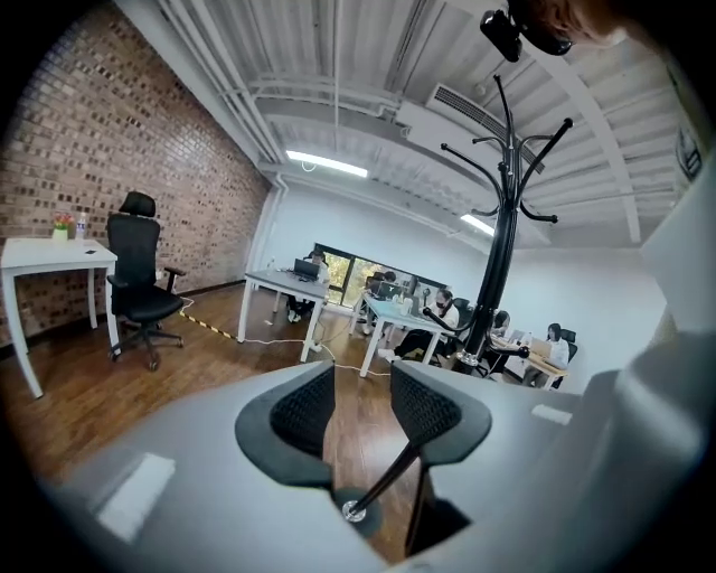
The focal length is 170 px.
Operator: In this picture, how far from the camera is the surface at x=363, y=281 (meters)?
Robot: 4.012m
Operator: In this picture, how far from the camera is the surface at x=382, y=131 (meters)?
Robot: 1.638m
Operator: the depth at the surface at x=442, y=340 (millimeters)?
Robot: 1886mm
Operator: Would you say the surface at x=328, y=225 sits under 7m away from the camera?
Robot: yes
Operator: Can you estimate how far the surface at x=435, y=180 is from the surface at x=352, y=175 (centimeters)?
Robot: 151.8cm
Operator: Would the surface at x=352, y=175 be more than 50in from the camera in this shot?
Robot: yes
